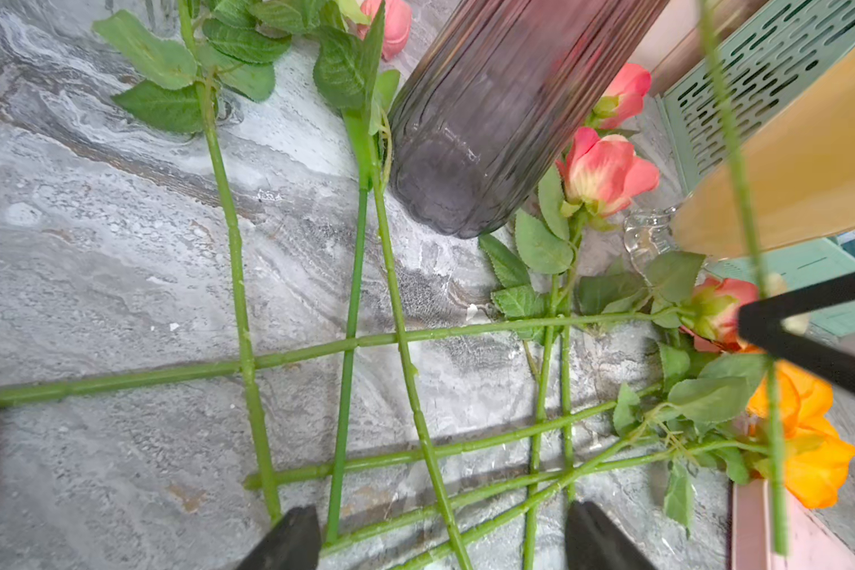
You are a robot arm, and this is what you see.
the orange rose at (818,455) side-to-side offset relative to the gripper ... Right 28cm.
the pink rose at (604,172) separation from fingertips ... 26cm.
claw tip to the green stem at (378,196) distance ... 15cm.
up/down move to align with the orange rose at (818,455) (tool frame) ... Down 14cm.
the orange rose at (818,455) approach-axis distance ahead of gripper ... 14cm.
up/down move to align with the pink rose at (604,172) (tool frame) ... Up 4cm.
